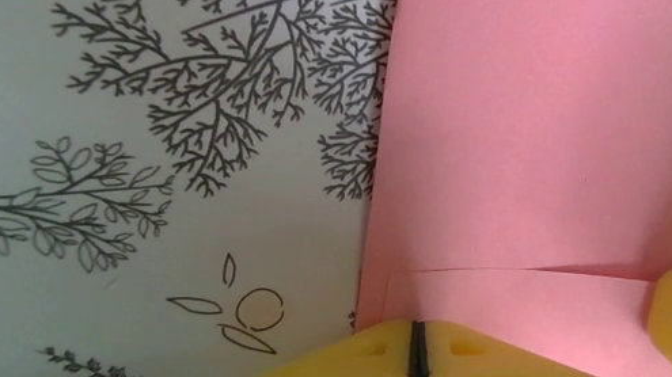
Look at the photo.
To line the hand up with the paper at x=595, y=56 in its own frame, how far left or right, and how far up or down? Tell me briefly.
Shift 32 millimeters to the right and 45 millimeters up.
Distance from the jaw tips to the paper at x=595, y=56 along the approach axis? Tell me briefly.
The paper at x=595, y=56 is 25 millimeters ahead.
